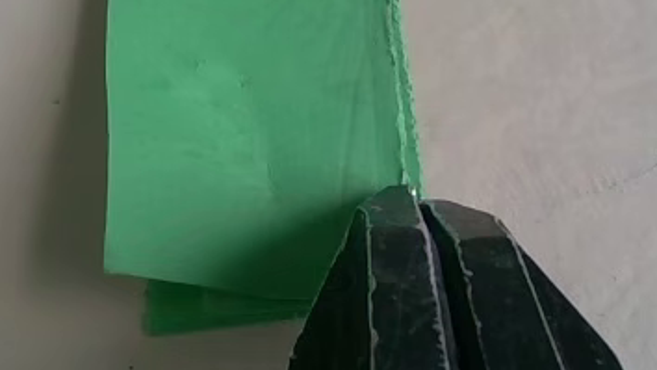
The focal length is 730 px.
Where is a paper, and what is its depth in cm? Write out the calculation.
Pixel: (262, 101)
Edges: (108, 39), (399, 39)
Size in pixels = 399 - 108 = 291 px
Physical size ≈ 4.5 cm
Depth = focal length * physical size / size in pixels = 730 * 4.5 / 291 = 11.3 cm
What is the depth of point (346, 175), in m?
0.11
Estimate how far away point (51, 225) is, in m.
0.10
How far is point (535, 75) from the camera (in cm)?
12.1
